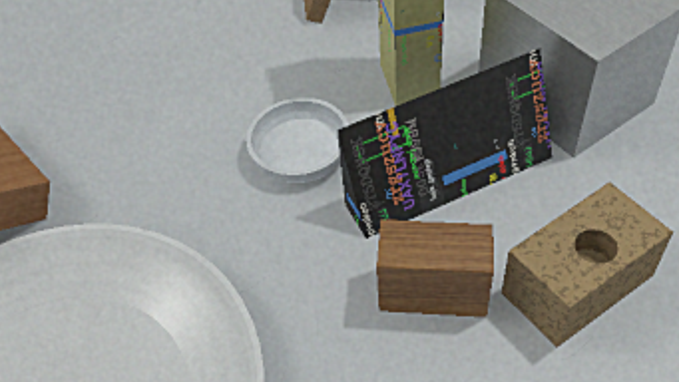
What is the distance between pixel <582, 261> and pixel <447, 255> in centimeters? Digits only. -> 6.8
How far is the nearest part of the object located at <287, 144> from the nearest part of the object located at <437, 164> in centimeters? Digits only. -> 2.1
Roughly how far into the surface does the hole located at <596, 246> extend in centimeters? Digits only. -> 1.8
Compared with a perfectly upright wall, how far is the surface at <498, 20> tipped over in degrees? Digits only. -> 0
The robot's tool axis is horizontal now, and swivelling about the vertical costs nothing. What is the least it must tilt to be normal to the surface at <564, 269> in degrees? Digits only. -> 90
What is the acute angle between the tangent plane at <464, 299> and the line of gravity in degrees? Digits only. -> 0
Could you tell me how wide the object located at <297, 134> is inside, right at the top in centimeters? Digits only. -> 6.0
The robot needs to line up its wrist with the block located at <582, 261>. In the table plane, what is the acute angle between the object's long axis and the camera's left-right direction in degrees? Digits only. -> 36
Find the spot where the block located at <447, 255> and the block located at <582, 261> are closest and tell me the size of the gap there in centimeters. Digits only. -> 0.8
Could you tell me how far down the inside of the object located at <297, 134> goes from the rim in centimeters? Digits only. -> 1.3
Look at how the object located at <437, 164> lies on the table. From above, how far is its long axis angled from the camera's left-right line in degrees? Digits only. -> 26
